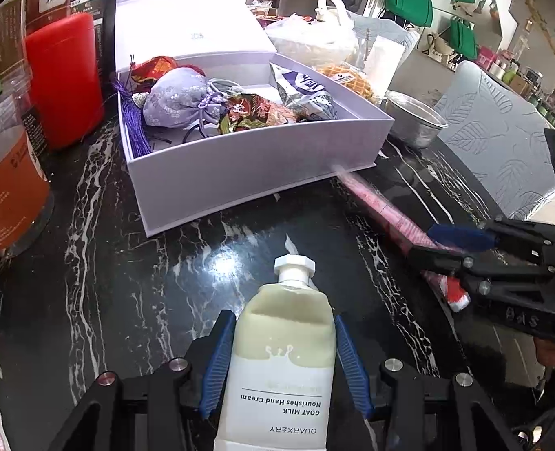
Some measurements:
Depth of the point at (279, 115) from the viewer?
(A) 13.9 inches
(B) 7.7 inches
B
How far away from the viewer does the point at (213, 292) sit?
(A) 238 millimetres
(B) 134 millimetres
B
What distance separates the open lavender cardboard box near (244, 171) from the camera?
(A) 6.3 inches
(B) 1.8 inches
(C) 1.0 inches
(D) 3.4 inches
A
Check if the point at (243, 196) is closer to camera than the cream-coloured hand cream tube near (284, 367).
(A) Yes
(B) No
B
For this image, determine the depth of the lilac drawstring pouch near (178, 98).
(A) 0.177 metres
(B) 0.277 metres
A
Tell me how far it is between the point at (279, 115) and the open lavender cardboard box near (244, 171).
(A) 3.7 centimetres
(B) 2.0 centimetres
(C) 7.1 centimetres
C
